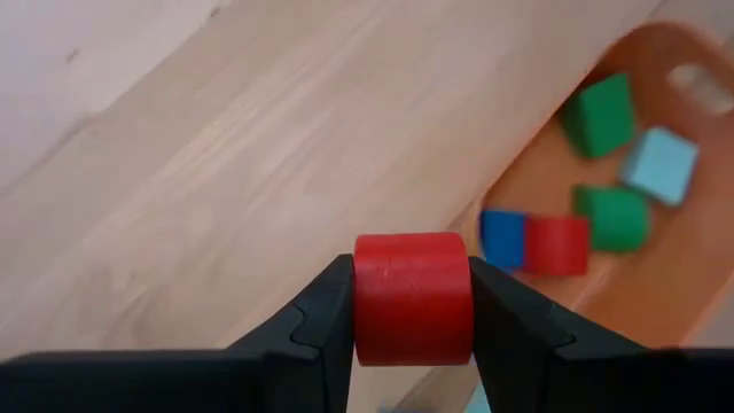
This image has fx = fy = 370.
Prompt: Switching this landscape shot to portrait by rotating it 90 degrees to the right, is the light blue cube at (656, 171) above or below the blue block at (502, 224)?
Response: Below

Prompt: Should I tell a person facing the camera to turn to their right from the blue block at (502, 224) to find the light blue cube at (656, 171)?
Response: No

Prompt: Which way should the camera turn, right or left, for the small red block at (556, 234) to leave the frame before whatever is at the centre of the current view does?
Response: Left

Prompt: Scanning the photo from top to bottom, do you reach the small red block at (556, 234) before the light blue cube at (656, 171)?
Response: No

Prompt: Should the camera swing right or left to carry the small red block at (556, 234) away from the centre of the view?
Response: Left

